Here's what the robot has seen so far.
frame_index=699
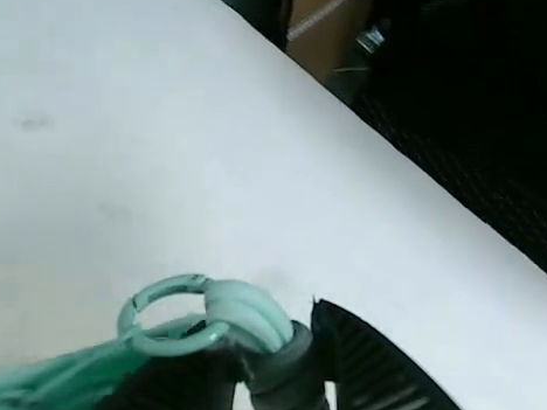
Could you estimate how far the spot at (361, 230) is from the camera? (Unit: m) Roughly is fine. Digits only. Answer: 0.42
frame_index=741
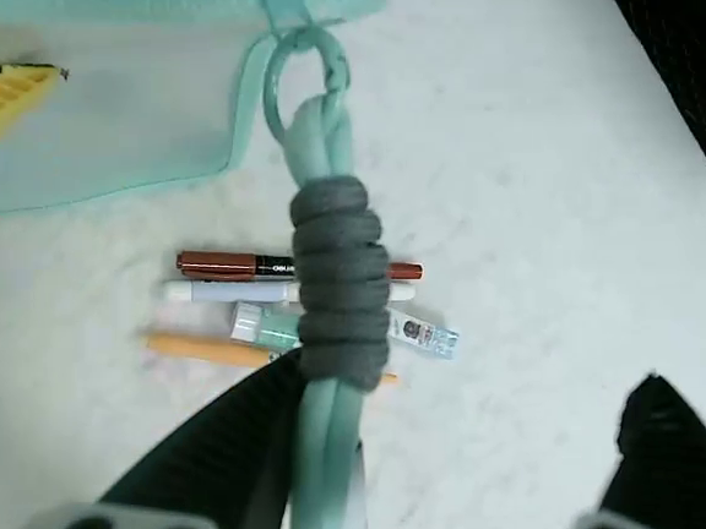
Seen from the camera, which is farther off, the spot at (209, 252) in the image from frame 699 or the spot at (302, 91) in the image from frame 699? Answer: spot at (302, 91) in the image from frame 699
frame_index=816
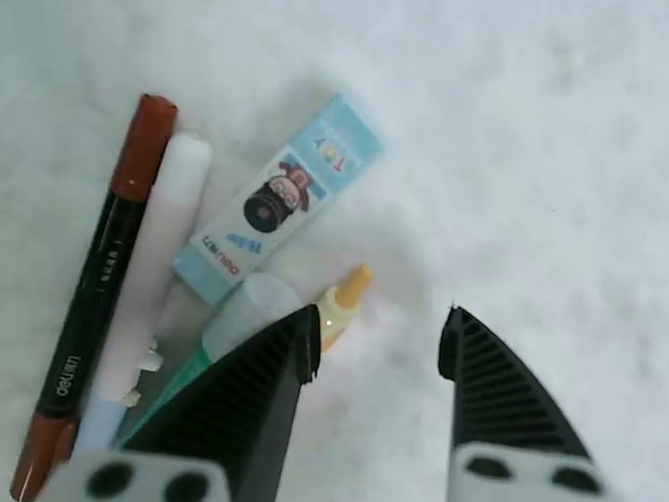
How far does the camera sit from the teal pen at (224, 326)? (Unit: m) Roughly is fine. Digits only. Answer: 0.15
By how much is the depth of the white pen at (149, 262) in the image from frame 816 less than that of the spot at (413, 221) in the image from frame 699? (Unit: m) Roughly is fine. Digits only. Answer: 0.29
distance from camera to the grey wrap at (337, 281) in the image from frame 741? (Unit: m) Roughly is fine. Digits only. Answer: 0.11
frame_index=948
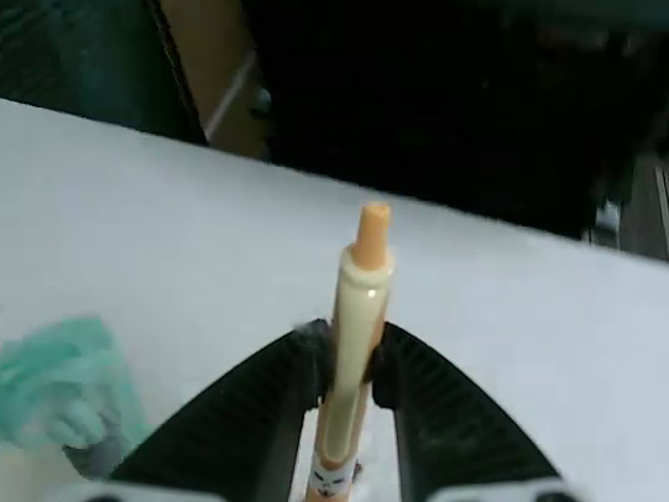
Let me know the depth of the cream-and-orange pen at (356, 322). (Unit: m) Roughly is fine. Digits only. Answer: 0.13
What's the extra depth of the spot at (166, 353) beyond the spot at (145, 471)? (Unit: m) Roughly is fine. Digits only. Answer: 0.33
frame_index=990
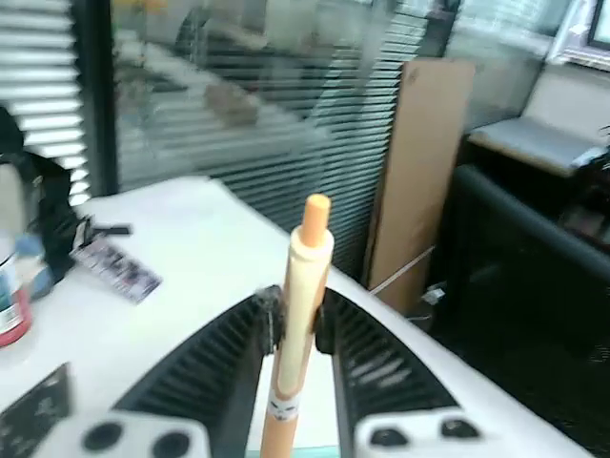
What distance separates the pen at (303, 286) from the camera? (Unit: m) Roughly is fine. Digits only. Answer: 0.13
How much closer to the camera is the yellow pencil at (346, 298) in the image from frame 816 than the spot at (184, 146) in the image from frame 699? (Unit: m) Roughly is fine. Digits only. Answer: 0.27
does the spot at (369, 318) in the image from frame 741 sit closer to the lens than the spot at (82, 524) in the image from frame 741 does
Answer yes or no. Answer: no
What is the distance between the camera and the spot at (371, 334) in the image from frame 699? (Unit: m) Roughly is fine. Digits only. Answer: 0.12
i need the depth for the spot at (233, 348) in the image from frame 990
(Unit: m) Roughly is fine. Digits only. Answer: 0.11
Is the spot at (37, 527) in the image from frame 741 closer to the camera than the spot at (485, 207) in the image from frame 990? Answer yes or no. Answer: yes
